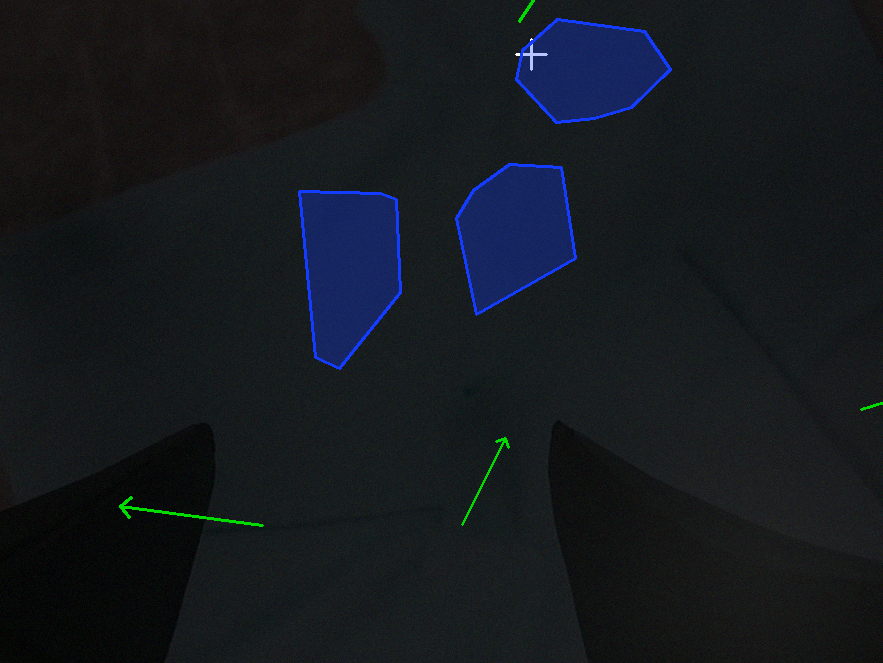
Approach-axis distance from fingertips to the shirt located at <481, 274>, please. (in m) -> 0.149 metres
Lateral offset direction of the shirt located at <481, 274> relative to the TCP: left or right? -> right
